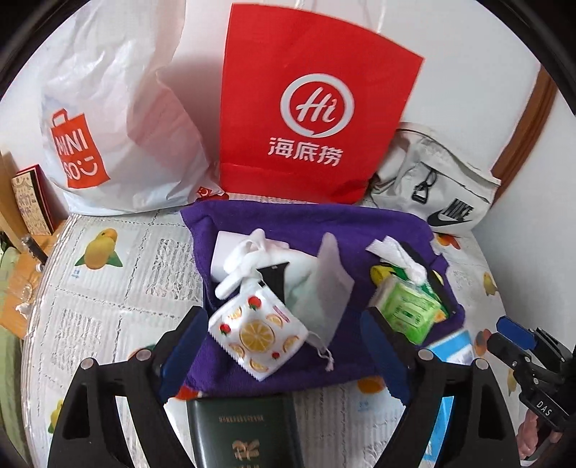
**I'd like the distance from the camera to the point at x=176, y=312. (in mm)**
208 millimeters

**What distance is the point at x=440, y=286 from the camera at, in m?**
0.247 meters

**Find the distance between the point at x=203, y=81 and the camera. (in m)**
0.253 meters

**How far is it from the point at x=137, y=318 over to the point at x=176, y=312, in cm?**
4.8 centimeters

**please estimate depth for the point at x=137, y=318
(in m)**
0.192 meters

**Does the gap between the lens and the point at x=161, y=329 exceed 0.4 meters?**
no

